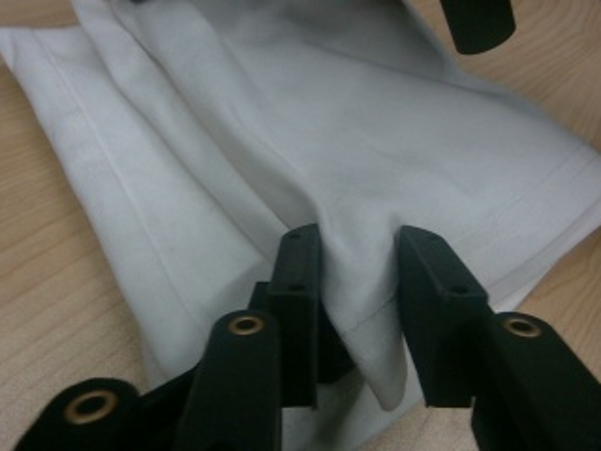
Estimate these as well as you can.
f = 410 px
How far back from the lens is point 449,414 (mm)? 105
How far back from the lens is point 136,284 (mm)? 98
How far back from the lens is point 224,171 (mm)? 127
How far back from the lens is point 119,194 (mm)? 114
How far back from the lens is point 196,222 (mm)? 115
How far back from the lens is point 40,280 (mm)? 116
